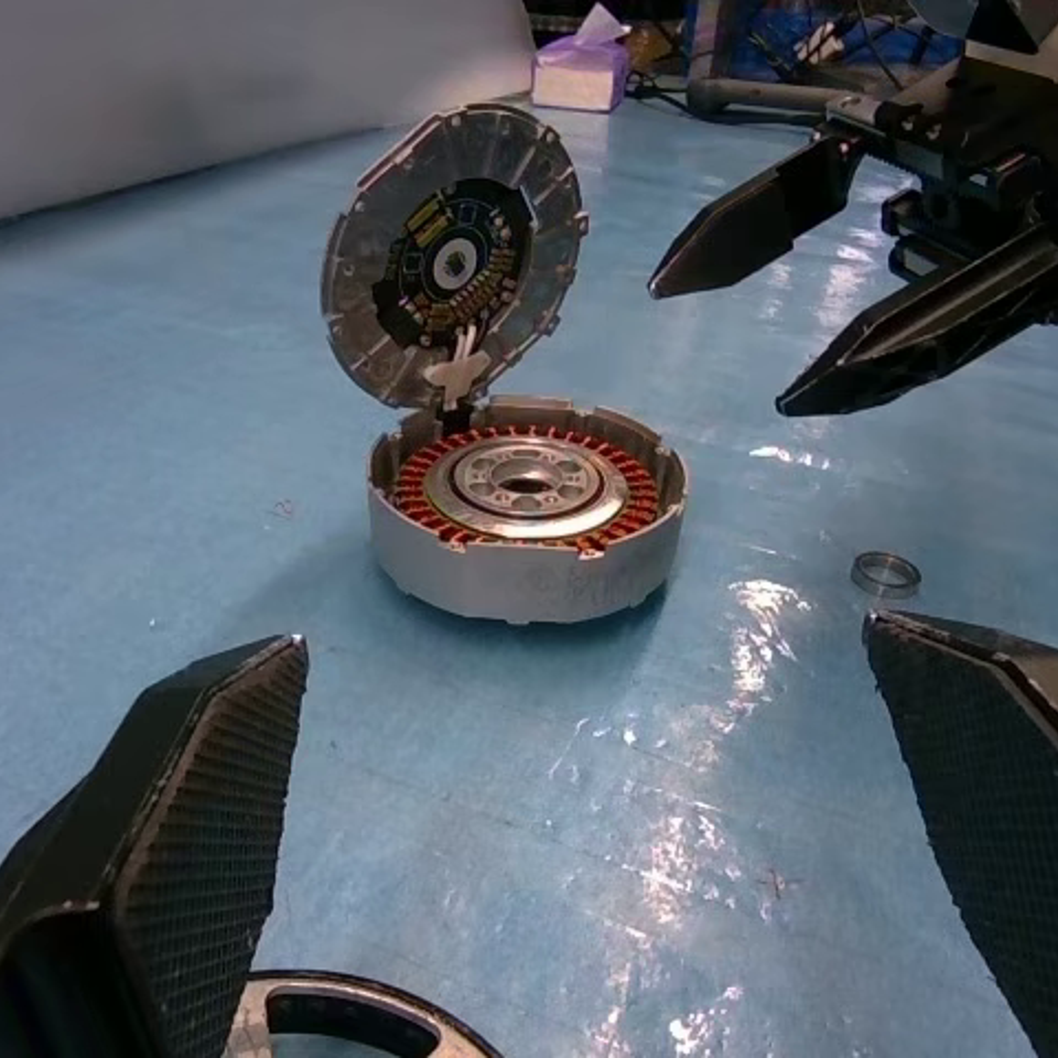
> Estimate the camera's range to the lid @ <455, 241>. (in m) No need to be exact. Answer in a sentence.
The estimated depth of the lid @ <455, 241> from the camera is 0.23 m.
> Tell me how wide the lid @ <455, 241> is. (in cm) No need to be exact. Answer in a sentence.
The lid @ <455, 241> has a width of 8 cm.
